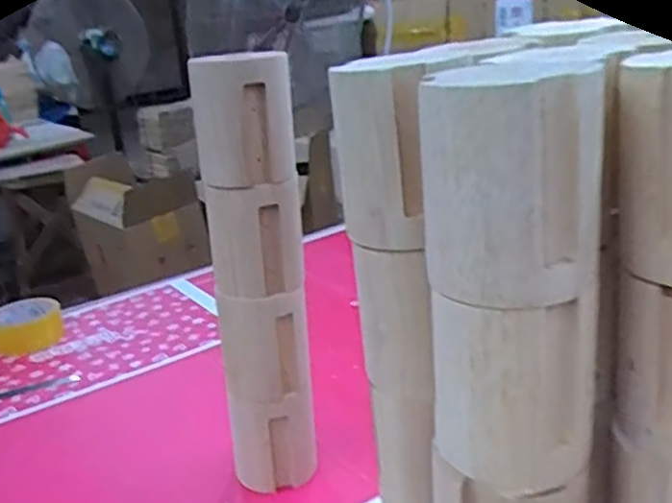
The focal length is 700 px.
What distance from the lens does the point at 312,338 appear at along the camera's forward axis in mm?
805

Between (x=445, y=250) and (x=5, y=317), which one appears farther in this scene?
(x=5, y=317)

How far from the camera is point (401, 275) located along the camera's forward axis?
410mm

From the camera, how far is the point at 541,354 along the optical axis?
329mm

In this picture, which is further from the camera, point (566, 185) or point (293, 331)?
point (293, 331)

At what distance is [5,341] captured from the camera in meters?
0.990

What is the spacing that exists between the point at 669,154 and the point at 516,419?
139 millimetres

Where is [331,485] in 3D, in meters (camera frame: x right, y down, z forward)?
(-0.005, 0.227, 0.679)

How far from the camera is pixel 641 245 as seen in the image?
0.342m

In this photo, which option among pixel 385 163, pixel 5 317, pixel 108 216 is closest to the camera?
pixel 385 163

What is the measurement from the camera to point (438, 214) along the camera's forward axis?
0.332m

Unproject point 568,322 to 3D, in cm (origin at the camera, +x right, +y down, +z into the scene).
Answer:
(10.7, 3.3, 33.0)

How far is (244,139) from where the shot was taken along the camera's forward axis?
564mm

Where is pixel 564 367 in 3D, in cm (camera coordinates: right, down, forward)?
(10.8, 5.5, 33.8)

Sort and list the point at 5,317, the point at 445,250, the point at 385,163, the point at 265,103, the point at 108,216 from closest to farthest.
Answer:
the point at 445,250 < the point at 385,163 < the point at 265,103 < the point at 5,317 < the point at 108,216

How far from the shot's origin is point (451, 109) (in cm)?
30.2

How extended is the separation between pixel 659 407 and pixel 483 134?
0.585 ft

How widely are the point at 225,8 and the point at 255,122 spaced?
1575 millimetres

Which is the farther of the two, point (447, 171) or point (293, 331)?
point (293, 331)

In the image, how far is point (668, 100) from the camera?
312 mm

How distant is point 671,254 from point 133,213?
2.089 metres

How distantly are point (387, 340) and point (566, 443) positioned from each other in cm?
12.1

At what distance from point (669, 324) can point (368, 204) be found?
6.43 inches
